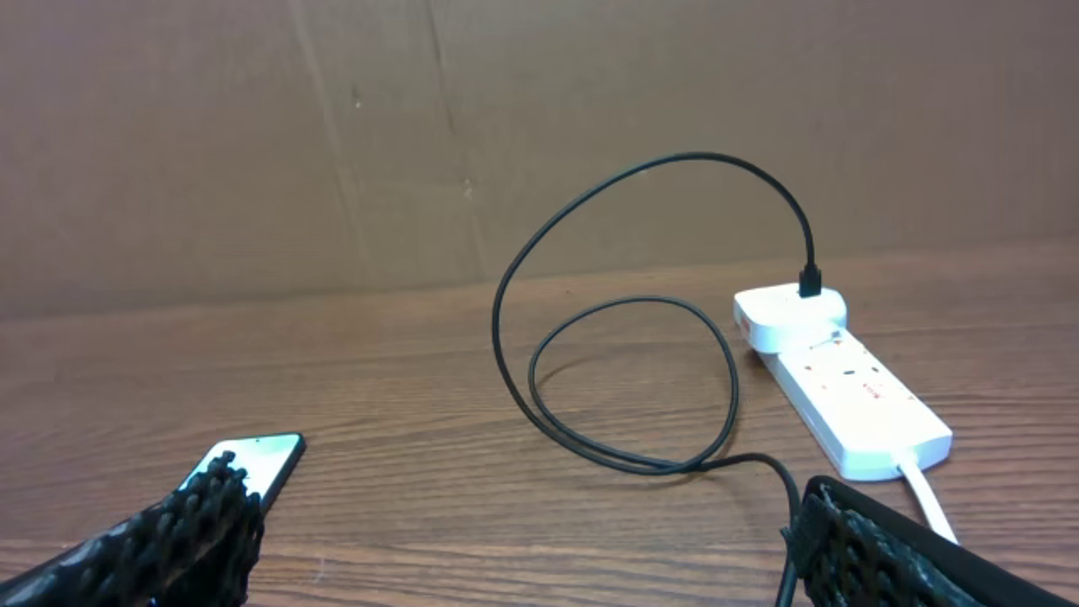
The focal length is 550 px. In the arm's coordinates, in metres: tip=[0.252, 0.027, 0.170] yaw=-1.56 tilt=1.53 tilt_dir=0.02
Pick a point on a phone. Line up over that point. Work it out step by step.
Phone: at (267, 454)
Spot straight below the gripper: below the image
Error right in the image ≈ -0.225 m
Error up in the image ≈ 0.234 m
Image right, in the arm's axes = (cos(yaw), sin(yaw)) = (cos(-1.56), sin(-1.56)) = (0.011, -1.000)
Image up, in the arm's axes = (-sin(yaw), cos(yaw)) = (1.000, 0.011)
Move = error right × image right + error up × image up = -0.225 × (0.011, -1.000) + 0.234 × (1.000, 0.011) = (0.232, 0.228) m
Target = tip + move = (0.252, 0.027) + (0.232, 0.228) = (0.484, 0.255) m
Distance to move = √(0.232² + 0.228²) = 0.325 m
Lined up to begin with (within 0.02 m)? 0.325 ≥ 0.02, so no
